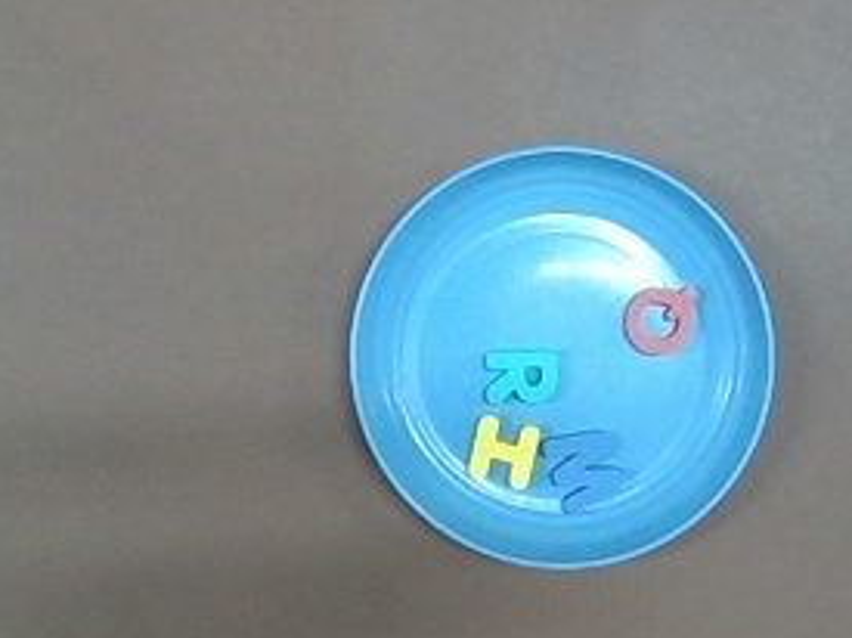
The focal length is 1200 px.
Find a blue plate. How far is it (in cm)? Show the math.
Position in the image: (562, 320)
Endpoints: (351, 359), (772, 359)
Span in the image = 772 - 351 = 421 px
Actual span ~ 19.7 cm
Depth = focal length * actual span / span in the image = 1200 * 19.7 / 421 = 56.2 cm
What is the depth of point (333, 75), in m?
0.58
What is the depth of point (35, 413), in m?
0.59
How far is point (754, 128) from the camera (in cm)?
57.3
